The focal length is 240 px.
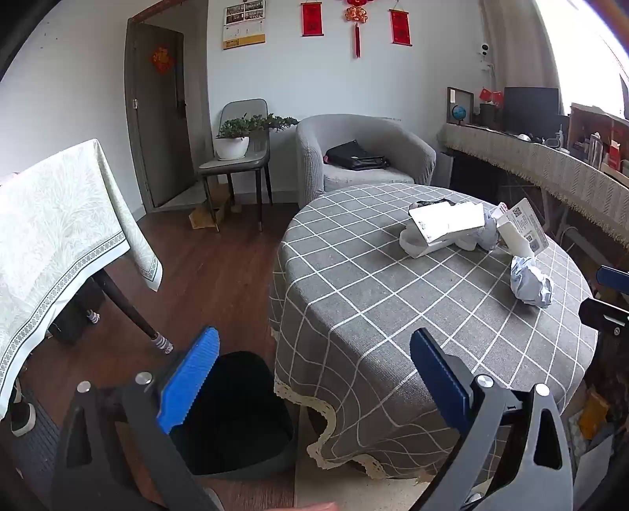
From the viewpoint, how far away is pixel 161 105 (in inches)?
69.04

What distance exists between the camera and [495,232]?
0.233 m

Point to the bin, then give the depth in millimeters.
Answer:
(235, 412), 518 millimeters

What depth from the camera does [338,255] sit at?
0.260 meters

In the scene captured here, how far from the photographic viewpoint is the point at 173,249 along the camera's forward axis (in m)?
1.322

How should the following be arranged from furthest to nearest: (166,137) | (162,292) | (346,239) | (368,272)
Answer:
1. (166,137)
2. (162,292)
3. (346,239)
4. (368,272)

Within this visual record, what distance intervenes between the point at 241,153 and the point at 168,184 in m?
1.372

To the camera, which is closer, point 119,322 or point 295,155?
point 119,322

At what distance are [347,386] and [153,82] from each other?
9.214ft

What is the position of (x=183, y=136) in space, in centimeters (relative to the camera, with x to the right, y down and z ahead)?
(-149.6, -143.7, 224.6)

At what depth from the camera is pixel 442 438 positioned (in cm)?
12.3

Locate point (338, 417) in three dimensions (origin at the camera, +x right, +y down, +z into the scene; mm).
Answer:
(26, 159, 207)

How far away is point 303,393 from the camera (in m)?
0.236

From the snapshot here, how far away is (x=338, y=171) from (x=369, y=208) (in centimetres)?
91.8

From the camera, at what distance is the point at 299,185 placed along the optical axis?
1247mm

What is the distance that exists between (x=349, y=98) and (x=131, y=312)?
1.720m

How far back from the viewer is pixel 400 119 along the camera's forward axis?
1443 millimetres

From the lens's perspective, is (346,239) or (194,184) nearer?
(346,239)
